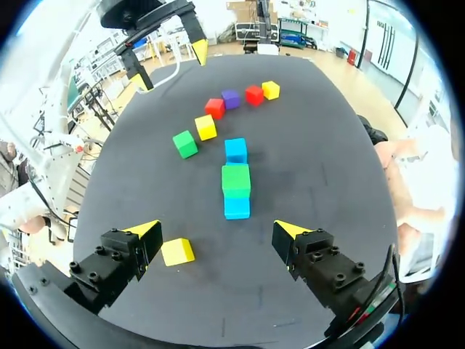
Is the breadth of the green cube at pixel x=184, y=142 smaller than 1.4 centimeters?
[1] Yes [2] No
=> [2] No
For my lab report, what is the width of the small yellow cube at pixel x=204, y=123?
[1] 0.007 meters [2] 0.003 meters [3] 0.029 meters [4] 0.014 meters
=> [3] 0.029 meters
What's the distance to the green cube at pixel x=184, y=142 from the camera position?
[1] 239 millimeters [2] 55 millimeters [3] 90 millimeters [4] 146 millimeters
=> [1] 239 millimeters
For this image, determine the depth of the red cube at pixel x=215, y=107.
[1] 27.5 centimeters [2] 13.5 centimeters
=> [1] 27.5 centimeters
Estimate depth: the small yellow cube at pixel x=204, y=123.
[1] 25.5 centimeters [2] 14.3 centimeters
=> [1] 25.5 centimeters
